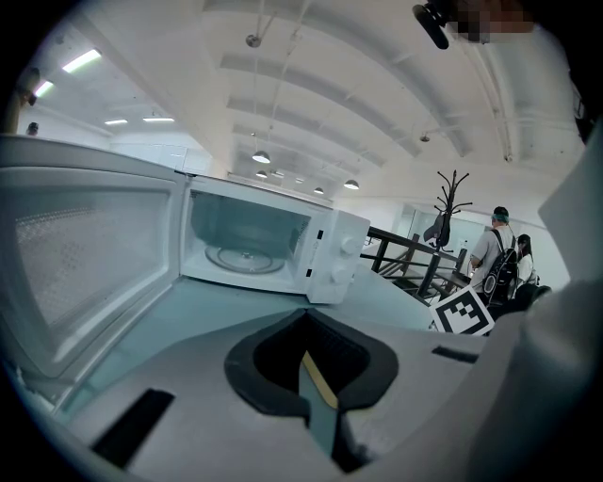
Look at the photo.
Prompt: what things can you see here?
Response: an open microwave, a coat rack, a black and white marker, people, ceiling lights

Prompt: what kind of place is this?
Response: it's a big indoor room with white walls and a high white ceiling.

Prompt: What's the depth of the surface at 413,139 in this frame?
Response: Roughly 275 cm.

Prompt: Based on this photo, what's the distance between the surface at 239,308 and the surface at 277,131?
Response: Roughly 515 cm.

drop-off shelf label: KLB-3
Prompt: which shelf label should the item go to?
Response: it should go to the shelf labelled KLB-3.

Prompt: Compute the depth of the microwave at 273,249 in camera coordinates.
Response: Roughly 56 cm.

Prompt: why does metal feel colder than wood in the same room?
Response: metal conducts heat away from your hand faster than wood does.

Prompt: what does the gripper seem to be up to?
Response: probably using the microwave

